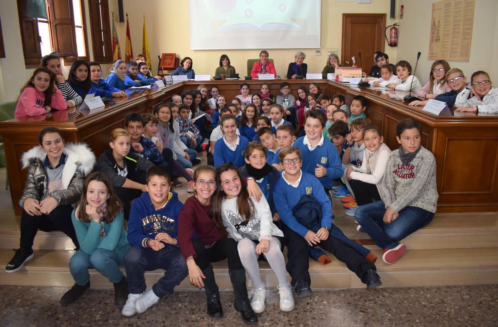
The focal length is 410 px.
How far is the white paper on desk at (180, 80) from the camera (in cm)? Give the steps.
Endpoints: (172, 81), (187, 78)
True span ≈ 26.3 cm
Span in pixels = √((187 - 172)² + (81 - 78)²) = 15 px
Depth = focal length · true span / span in pixels = 410 · 26.3 / 15 = 718.9 cm
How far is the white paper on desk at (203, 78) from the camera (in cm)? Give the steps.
Endpoints: (194, 77), (211, 77)
True span ≈ 28.5 cm
Span in pixels = 211 - 194 = 17 px
Depth = focal length · true span / span in pixels = 410 · 28.5 / 17 = 687.4 cm
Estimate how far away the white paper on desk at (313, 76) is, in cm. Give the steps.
Endpoints: (306, 76), (322, 76)
True span ≈ 28.0 cm
Span in pixels = 322 - 306 = 16 px
Depth = focal length · true span / span in pixels = 410 · 28.0 / 16 = 717.5 cm
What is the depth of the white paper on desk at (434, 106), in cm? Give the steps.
Endpoints: (423, 107), (450, 114)
True span ≈ 19.4 cm
Span in pixels = √((450 - 423)² + (114 - 107)²) = 28 px
Depth = focal length · true span / span in pixels = 410 · 19.4 / 28 = 284.1 cm
